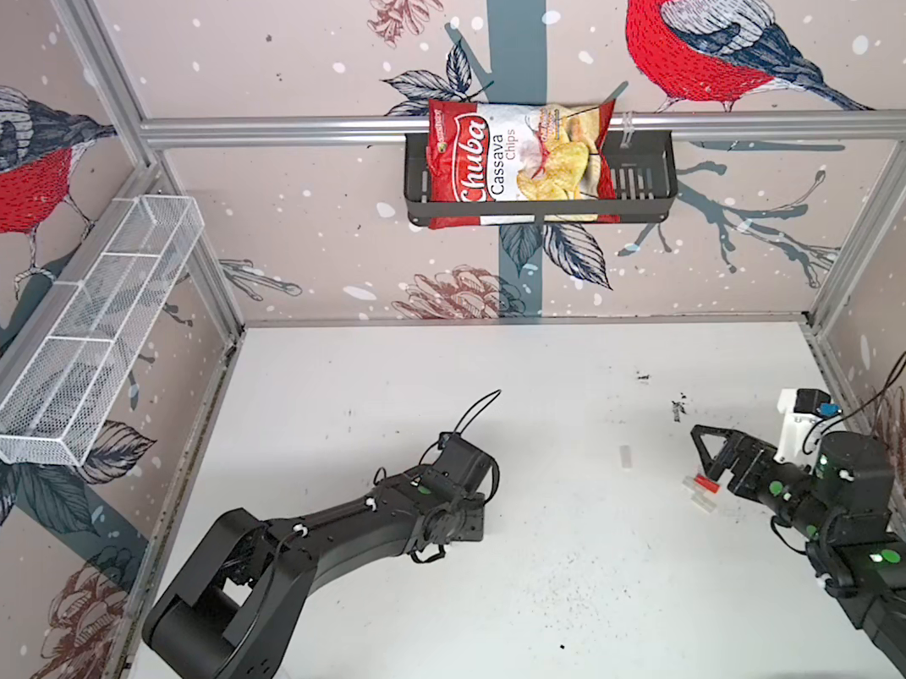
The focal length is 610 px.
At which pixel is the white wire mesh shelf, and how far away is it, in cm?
(89, 351), 77.1 cm
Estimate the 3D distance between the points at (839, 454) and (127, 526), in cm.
97.5
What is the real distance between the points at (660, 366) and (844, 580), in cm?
63.3
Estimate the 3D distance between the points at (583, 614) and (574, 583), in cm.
4.6
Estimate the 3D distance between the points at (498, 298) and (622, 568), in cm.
58.4
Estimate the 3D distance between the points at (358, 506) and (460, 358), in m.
0.649
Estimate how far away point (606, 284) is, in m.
1.231
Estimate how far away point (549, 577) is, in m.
0.899
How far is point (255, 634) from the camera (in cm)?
45.0
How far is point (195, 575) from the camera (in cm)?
47.3
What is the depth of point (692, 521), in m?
0.961
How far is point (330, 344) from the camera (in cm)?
120.0
